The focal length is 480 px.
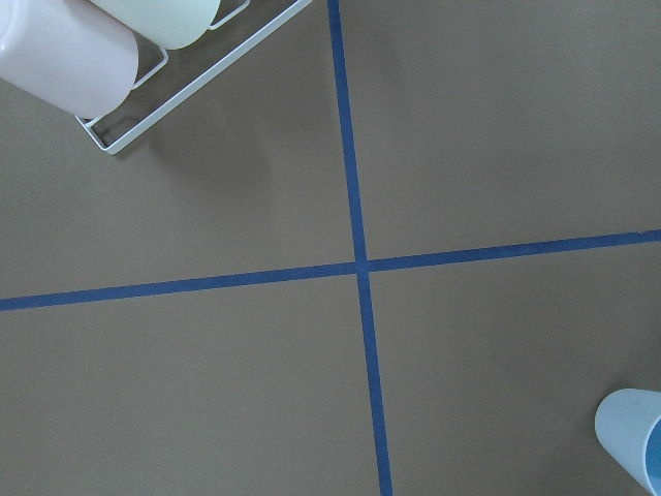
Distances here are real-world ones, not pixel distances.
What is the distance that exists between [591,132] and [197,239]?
349mm

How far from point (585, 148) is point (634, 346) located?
17.1 centimetres

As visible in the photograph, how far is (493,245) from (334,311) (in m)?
0.146

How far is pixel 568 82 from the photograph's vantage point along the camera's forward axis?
41.1 centimetres

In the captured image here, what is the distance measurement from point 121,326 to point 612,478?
432 millimetres

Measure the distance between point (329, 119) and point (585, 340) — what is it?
0.285 m

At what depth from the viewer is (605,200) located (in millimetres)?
405

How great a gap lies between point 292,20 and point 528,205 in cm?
25.9

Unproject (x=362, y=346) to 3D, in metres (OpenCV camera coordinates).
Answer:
(0.027, 0.082, 0.405)

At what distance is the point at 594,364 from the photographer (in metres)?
0.399

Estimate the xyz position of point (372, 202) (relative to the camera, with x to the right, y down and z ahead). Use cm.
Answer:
(3.6, -4.1, 41.1)

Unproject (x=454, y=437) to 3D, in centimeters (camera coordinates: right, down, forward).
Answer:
(10.4, 15.6, 39.9)

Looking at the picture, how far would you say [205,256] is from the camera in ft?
1.354

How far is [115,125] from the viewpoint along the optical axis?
41.9 centimetres

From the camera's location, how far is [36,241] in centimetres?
41.8

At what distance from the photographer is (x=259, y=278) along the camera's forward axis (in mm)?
410

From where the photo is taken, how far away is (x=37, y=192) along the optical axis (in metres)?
0.420

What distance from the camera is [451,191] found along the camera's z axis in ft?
1.342
